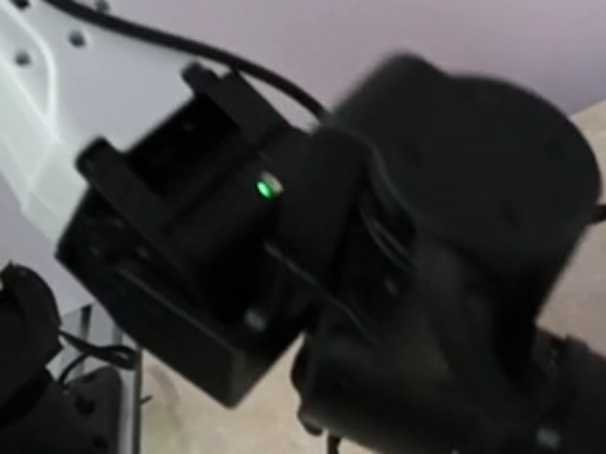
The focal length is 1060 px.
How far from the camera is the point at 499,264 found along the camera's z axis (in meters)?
0.235

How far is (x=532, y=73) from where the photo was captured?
78.0 cm

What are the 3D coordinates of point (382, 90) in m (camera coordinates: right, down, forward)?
(0.020, -0.034, 0.260)

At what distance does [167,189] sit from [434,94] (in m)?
0.094

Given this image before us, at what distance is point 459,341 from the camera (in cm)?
24.8

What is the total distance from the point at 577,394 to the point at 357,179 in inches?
3.71

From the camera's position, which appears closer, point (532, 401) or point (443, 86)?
point (443, 86)

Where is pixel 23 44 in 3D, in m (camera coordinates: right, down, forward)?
(-0.085, -0.055, 0.318)

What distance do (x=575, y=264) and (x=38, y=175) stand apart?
0.354 m

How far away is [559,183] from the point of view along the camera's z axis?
0.249 metres

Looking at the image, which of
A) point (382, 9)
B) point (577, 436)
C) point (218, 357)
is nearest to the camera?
point (577, 436)

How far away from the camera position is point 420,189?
0.793 ft

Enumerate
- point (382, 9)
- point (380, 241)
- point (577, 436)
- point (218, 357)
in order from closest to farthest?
1. point (380, 241)
2. point (577, 436)
3. point (218, 357)
4. point (382, 9)

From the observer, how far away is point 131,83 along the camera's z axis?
1.069ft

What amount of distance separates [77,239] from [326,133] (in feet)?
0.355

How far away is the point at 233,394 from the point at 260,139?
80 millimetres

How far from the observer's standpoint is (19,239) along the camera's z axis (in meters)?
0.793

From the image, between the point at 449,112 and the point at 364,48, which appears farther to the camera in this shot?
the point at 364,48

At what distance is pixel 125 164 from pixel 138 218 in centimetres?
1.8

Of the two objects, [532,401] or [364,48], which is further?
[364,48]

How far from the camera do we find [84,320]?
0.800 metres

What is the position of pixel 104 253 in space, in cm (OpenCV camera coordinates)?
(-6.1, 0.8, 32.3)

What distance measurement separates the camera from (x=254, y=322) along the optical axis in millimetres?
309
